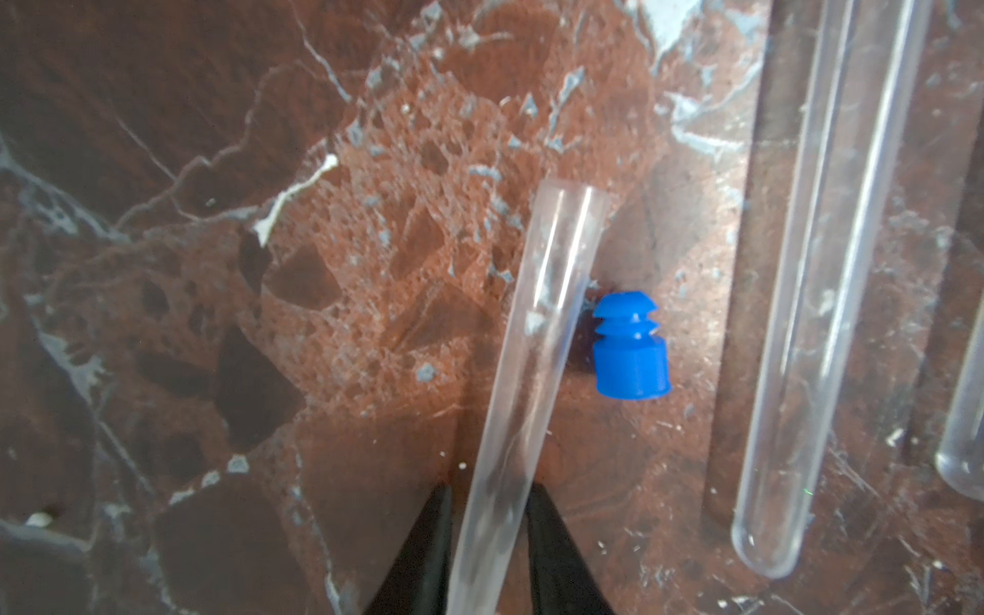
Q1. Could you tell me whether the blue stopper would fit into a gap 3 cm wide? Answer yes or no.
A1. yes

Q2. Please report the distance between the lens and the marble. Use centimetres. Digits only.
A2. 8.0

Q3. Estimate the camera's range to the tube at pixel (490, 498). Use centimetres. Digits only.
A3. 8.4

